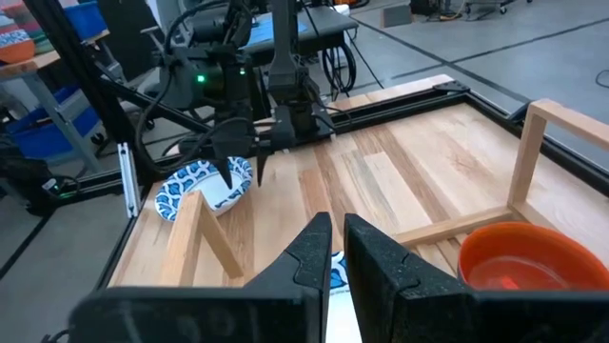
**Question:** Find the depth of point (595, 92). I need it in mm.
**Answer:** 2301 millimeters

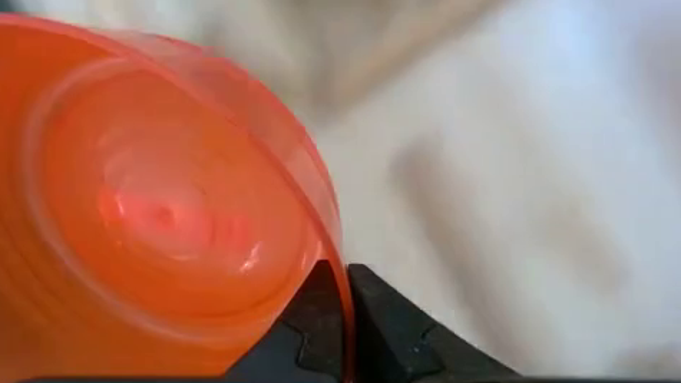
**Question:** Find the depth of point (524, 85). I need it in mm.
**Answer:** 247 millimeters

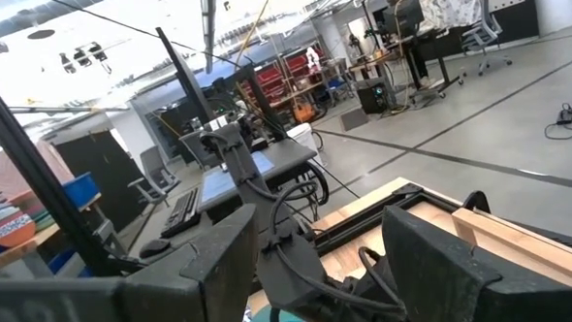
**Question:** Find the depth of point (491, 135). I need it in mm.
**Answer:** 3143 millimeters

